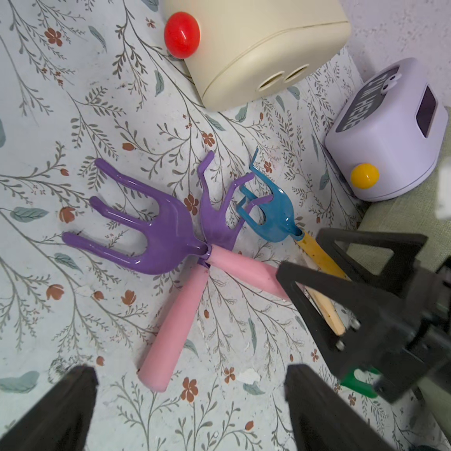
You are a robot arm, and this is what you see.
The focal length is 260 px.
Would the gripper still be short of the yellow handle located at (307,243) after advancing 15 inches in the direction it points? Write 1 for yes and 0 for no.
0
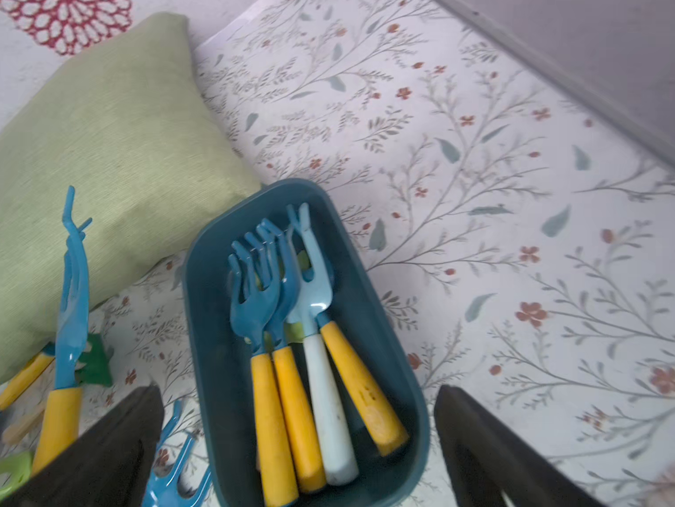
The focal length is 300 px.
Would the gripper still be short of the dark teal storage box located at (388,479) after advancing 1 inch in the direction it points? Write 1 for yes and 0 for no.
1
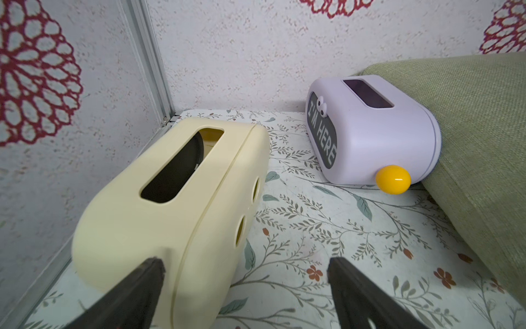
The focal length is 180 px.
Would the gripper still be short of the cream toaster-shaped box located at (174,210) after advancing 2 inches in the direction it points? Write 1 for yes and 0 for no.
0
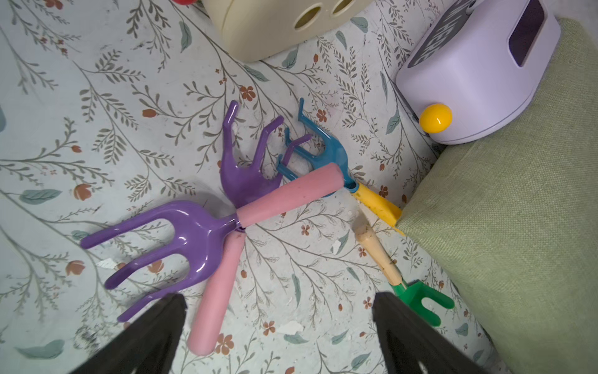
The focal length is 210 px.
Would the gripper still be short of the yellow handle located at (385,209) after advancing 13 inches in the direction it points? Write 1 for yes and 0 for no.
0
